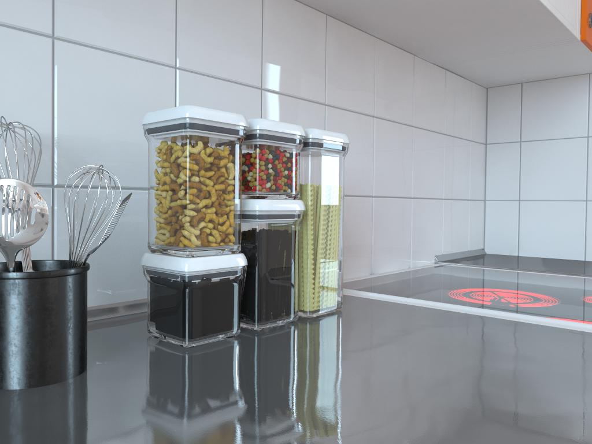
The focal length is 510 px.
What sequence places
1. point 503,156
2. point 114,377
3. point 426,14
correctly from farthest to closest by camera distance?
1. point 503,156
2. point 426,14
3. point 114,377

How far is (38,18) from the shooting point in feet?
2.06

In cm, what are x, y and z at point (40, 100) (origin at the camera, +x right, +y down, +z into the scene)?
(-30, -14, 63)

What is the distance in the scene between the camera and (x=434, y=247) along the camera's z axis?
144cm

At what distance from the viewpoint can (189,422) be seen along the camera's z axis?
1.20ft

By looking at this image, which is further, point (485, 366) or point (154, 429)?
point (485, 366)

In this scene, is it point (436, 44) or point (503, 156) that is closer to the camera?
point (436, 44)

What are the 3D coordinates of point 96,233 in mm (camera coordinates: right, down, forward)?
(-165, 16, 460)

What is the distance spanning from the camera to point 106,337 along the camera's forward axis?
59cm

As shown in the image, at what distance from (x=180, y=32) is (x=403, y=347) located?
560 mm

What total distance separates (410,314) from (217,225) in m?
0.33

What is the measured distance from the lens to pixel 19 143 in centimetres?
62

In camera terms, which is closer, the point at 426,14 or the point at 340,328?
the point at 340,328

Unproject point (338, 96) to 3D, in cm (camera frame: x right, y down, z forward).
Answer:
(12, -25, 109)

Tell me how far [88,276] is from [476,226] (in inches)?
52.1

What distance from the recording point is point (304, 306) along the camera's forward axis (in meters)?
0.71

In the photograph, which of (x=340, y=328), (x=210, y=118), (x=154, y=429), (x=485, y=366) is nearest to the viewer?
(x=154, y=429)

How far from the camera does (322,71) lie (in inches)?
41.2

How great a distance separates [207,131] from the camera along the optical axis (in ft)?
1.83

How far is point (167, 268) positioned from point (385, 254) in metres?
0.78

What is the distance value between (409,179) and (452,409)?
98 cm

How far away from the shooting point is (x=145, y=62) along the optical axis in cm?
74

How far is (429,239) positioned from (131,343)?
103 cm
